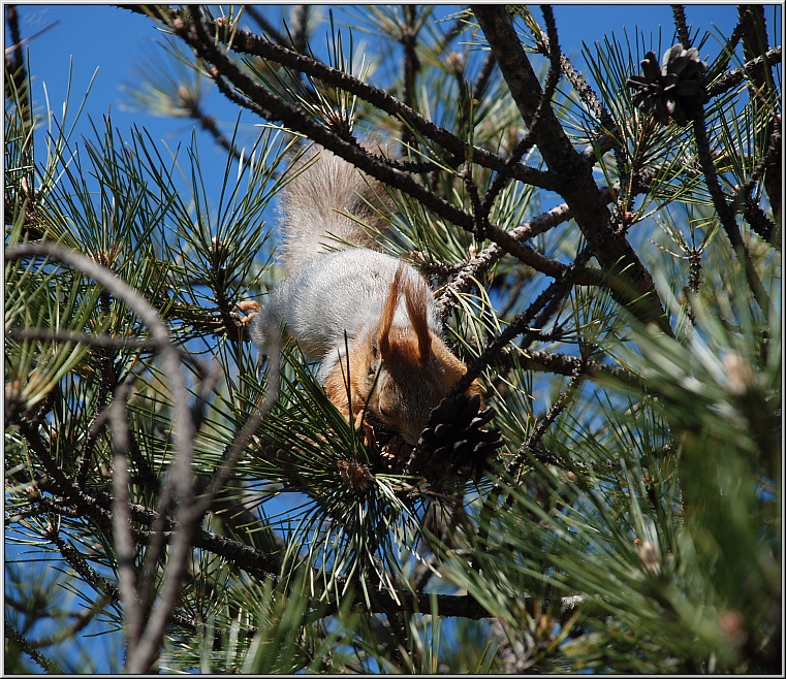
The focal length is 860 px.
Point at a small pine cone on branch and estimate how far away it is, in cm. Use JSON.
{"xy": [456, 440], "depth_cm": 42.7}
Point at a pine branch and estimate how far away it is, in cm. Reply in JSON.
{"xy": [363, 92], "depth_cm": 43.3}
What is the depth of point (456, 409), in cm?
42.6
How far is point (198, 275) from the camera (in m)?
0.566
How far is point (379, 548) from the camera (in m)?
0.423
